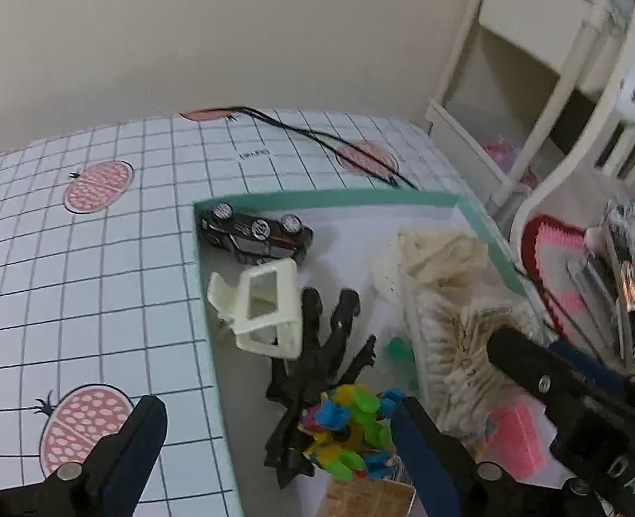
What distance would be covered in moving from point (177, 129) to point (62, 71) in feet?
0.64

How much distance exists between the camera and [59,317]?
0.18 m

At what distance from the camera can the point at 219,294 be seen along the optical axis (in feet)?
0.57

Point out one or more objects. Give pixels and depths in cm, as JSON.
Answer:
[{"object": "black toy car", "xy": [256, 234], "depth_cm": 21.1}, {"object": "colourful block toy", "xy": [347, 434], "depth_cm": 12.0}, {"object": "teal-rimmed tray", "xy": [324, 198], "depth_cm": 25.5}, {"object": "gridded tablecloth", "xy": [23, 288], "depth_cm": 18.1}]

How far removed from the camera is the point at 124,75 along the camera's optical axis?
34.6cm

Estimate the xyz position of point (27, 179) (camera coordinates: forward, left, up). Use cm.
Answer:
(24.7, 27.5, 9.0)

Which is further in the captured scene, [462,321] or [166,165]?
[166,165]

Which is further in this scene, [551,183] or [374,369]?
[551,183]

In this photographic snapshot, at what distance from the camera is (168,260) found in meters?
0.22

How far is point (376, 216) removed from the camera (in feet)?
0.91

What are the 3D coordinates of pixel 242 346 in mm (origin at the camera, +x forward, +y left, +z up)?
(169, 38, -44)

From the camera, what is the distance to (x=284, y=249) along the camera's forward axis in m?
0.21

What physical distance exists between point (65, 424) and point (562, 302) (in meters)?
0.44

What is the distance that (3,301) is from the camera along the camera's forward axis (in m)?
0.17

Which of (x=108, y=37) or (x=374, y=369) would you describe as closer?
(x=374, y=369)

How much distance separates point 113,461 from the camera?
6.2 cm

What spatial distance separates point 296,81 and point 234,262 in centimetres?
32.6

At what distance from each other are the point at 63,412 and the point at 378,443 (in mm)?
168
